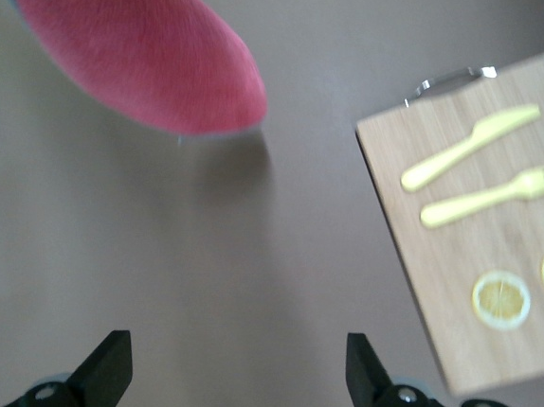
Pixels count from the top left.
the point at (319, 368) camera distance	0.43 m.
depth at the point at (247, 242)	0.46 m.
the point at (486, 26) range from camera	0.45 m.
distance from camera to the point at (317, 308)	0.44 m.
